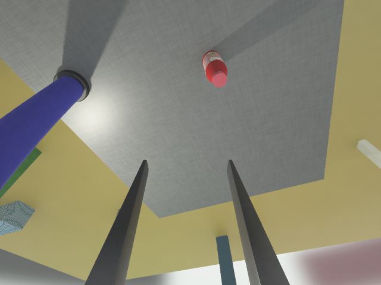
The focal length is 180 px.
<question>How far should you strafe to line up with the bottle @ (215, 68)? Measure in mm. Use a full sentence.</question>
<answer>In the left-right direction, the bottle @ (215, 68) is displaced from the claw by 59 mm to the right.</answer>
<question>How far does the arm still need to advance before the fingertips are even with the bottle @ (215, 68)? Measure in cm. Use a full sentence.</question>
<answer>The bottle @ (215, 68) lies ahead of the gripper tips, along the gripper axis, by 30.9 cm.</answer>
